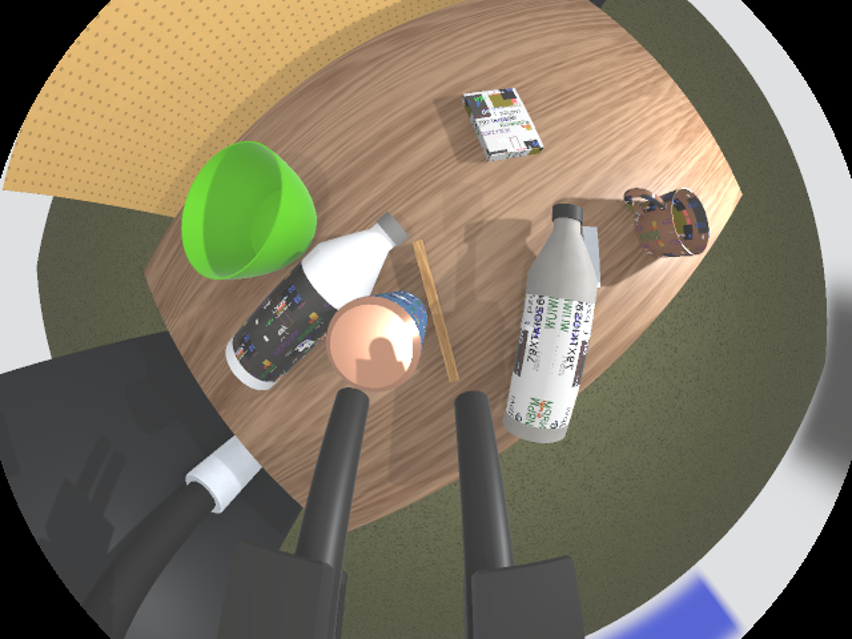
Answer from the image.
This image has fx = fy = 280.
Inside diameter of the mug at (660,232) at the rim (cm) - 7.2 centimeters
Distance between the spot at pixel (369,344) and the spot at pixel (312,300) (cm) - 9.5 centimeters
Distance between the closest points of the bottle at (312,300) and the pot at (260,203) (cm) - 1.0 centimeters
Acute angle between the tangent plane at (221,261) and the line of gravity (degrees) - 6°
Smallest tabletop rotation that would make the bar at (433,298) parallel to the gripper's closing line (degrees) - 74°
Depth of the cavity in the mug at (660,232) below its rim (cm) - 6.1 centimeters
